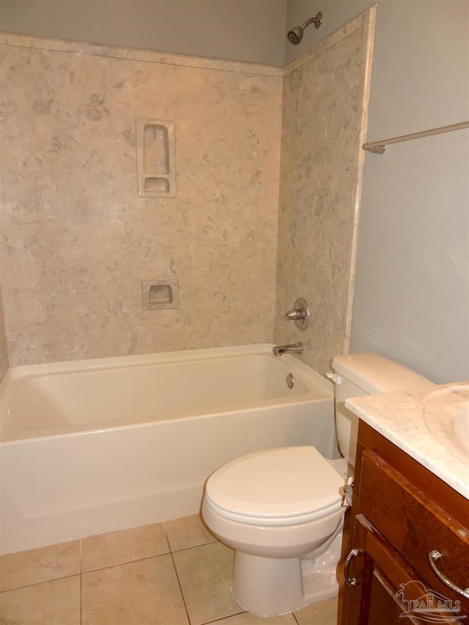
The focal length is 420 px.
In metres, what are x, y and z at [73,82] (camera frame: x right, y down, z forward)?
(-0.76, -1.09, 1.98)

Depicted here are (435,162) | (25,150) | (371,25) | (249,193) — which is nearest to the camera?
(435,162)

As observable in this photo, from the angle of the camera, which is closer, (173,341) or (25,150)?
(25,150)

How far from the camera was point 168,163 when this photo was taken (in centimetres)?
220

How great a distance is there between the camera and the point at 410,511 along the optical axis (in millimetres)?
764

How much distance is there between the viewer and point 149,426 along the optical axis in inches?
65.0

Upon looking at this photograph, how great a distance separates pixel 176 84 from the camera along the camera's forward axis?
6.93 feet

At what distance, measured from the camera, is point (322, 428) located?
1895 mm

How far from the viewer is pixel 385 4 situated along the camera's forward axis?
1.45 meters

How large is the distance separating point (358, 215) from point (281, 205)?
759mm

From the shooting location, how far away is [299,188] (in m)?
2.14

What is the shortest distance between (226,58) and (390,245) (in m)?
1.39

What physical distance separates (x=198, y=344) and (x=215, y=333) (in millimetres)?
116

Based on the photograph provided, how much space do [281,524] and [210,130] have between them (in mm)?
1888

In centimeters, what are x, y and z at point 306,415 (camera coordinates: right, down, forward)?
(32, 46, 185)

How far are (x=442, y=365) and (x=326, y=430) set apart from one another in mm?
743

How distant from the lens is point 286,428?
184cm

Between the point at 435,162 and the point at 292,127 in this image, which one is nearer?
the point at 435,162

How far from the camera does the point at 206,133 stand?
2.21 m

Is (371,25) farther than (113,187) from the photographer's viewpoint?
No

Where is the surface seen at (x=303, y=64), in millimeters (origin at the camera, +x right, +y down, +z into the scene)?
(337, -1211, 2037)

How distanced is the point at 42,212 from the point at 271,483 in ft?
5.44

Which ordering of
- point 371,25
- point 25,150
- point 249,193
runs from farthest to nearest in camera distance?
point 249,193
point 25,150
point 371,25
